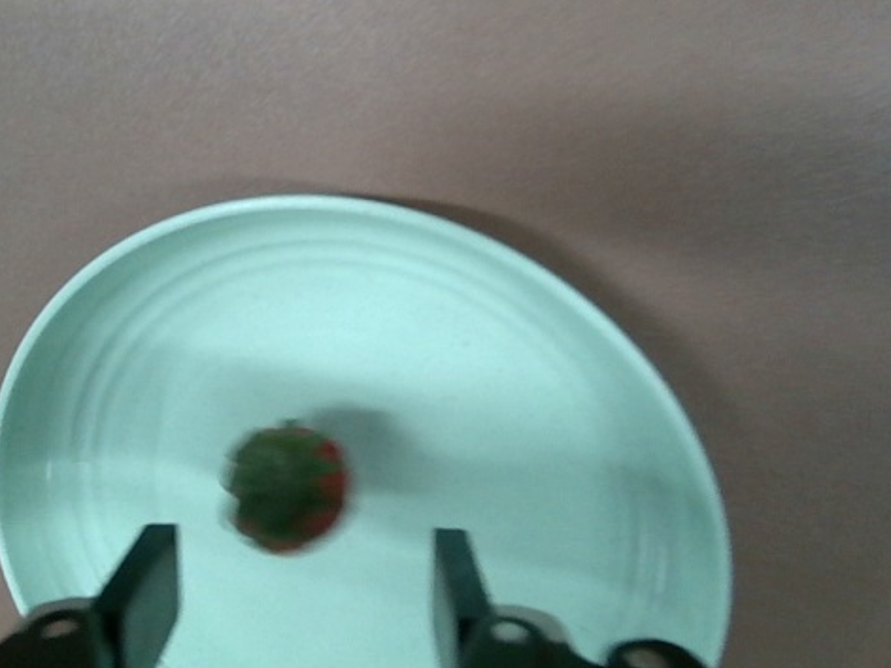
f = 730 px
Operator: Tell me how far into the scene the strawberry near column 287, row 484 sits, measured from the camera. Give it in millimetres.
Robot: I'd estimate 185 mm.
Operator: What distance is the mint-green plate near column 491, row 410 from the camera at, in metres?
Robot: Around 0.192 m.
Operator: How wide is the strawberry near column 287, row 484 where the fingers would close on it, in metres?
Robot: My estimate is 0.029 m.
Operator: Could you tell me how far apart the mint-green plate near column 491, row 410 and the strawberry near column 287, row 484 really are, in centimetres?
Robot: Straight line: 5.6 cm.
